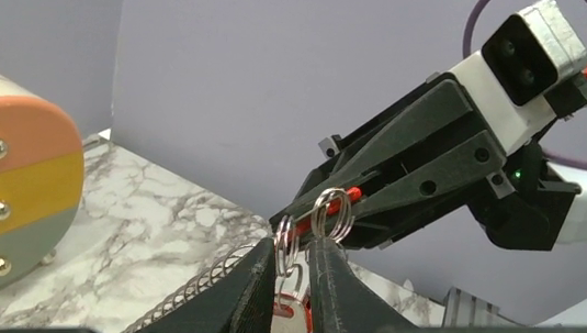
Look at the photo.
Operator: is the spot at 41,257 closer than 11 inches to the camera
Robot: no
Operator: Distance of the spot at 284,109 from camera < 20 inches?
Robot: no
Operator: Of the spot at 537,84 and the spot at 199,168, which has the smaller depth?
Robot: spot at 537,84
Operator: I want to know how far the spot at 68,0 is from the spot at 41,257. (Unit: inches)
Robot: 16.0
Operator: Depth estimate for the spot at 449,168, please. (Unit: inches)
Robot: 9.5
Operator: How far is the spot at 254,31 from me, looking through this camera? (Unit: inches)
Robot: 31.8
